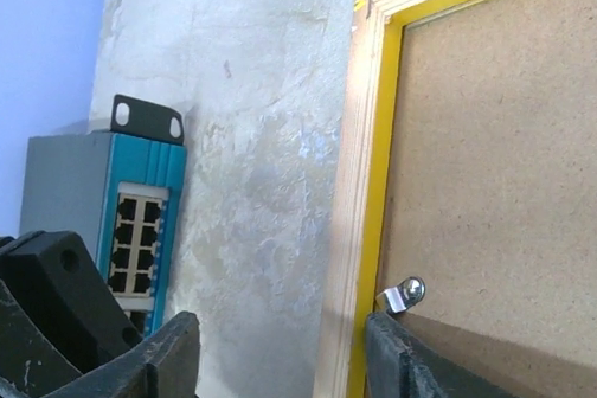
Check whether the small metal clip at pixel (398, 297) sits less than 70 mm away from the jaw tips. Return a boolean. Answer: True
